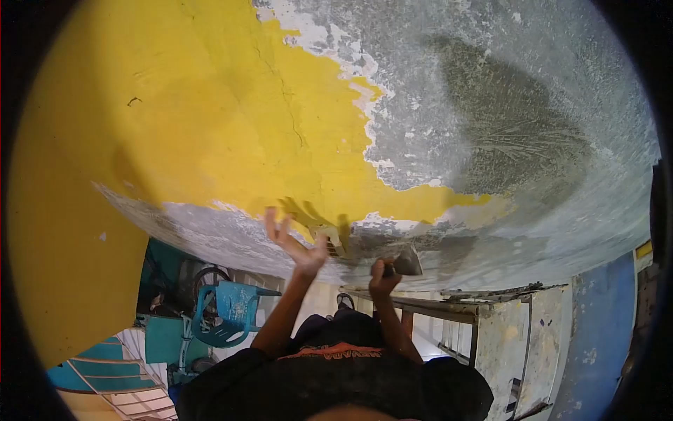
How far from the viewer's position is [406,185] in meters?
0.28

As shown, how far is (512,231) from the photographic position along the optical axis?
1.247ft

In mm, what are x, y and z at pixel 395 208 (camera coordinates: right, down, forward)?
(97, -10, 352)

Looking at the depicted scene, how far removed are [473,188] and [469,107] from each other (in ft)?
0.48

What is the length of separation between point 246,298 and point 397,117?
68.09 inches

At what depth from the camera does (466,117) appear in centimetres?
15.6

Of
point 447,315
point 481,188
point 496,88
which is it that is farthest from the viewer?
point 447,315

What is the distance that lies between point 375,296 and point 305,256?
0.600 ft

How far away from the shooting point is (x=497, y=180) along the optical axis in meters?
0.23

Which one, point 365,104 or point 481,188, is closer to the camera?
point 365,104

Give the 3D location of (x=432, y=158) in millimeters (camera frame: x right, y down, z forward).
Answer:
(105, -63, 219)

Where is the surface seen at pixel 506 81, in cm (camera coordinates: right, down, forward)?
(13.5, -10.7, 10.7)

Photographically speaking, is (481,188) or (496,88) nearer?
(496,88)

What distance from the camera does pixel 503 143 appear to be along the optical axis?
0.17m

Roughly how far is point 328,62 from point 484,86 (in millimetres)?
126

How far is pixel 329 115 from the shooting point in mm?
184

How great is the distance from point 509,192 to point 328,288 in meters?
1.80

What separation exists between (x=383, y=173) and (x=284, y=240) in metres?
0.18

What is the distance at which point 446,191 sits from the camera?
279 millimetres

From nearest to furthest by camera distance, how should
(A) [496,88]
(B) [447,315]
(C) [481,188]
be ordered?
(A) [496,88]
(C) [481,188]
(B) [447,315]

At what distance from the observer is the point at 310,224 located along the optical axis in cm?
44.4

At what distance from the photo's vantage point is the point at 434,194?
289 mm
